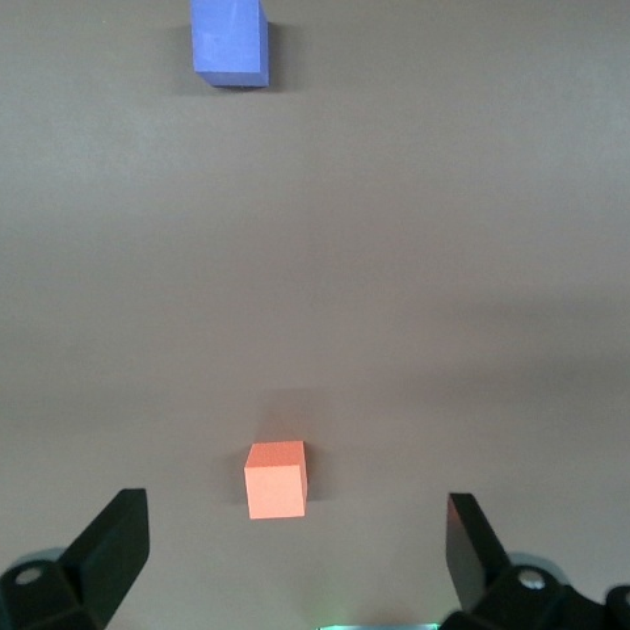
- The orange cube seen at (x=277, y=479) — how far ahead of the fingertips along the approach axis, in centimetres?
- The orange cube seen at (x=277, y=479): 36.7 cm.
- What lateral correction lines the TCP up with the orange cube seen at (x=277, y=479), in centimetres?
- My estimate is 4.8 cm left.
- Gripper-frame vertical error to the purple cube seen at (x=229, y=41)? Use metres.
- Shift 0.266 m up.
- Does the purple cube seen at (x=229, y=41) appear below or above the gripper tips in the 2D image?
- In the 2D image, the purple cube seen at (x=229, y=41) is above the gripper tips.
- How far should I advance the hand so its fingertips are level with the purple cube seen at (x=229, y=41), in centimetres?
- Approx. 31.0 cm.
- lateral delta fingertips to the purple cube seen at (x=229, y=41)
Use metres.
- 0.079 m left, approximately.
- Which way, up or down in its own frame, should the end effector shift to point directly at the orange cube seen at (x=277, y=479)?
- It's down in the gripper's frame.
